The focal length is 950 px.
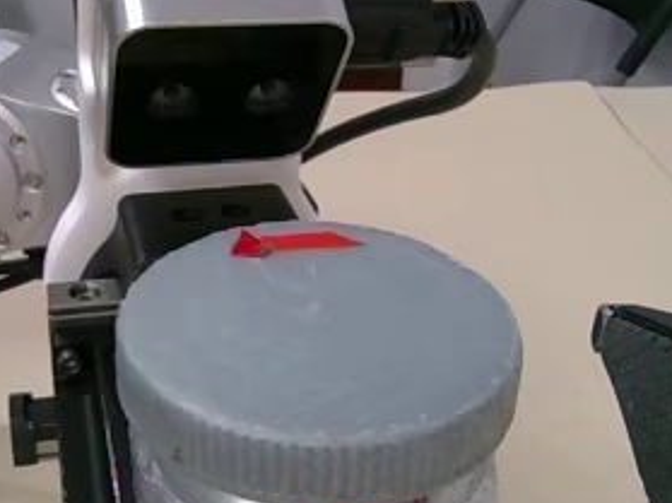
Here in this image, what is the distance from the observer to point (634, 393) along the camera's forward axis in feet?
0.330

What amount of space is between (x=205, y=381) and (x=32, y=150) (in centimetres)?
18.0

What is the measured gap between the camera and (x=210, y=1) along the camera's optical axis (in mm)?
157

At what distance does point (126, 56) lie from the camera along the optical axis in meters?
0.157

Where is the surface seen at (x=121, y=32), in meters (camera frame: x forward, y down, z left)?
(0.153, -0.036, 0.035)

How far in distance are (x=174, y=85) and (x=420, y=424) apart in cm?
9.4

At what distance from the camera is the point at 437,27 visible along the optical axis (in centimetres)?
21.0

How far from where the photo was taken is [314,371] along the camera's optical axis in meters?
0.098

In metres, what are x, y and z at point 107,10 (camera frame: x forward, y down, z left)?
(0.157, -0.040, 0.038)

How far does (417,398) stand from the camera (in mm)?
97

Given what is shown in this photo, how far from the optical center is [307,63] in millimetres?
171

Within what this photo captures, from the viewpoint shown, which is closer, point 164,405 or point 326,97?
point 164,405

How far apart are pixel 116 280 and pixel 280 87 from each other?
0.167ft

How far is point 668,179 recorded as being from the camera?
646 millimetres

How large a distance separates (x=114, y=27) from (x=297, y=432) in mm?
91

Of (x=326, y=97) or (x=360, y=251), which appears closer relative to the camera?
(x=360, y=251)

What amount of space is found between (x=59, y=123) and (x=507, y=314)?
0.594 feet

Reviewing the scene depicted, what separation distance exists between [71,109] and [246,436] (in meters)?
0.191

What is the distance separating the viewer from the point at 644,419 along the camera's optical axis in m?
0.099

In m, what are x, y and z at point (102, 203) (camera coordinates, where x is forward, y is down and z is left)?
(0.193, -0.010, 0.048)
